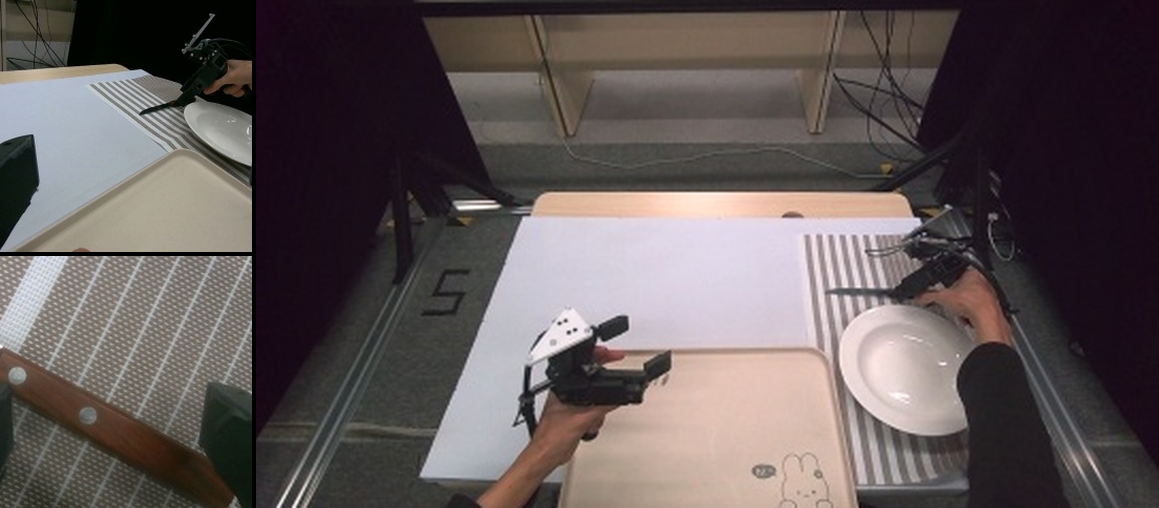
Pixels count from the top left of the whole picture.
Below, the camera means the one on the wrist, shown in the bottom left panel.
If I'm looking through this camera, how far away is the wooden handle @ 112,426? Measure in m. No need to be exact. 0.12
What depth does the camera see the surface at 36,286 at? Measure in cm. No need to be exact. 12
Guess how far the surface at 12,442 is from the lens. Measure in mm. 87
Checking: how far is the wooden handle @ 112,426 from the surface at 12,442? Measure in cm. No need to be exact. 4
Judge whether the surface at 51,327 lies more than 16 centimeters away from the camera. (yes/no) No.
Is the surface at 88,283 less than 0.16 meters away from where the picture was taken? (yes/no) Yes.
